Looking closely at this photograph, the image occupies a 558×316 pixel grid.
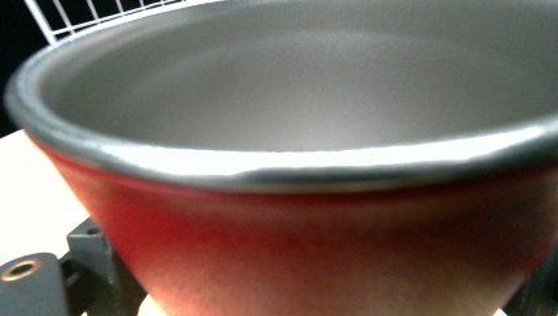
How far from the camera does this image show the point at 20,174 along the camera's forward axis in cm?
31.6

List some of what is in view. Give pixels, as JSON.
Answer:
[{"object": "cup", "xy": [283, 217]}]

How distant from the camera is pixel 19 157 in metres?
0.343

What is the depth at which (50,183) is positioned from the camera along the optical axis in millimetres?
301

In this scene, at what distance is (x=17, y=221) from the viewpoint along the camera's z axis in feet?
0.859

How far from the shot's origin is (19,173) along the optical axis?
318 mm

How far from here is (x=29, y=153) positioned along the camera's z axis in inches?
13.71

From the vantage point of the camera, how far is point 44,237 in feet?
0.806
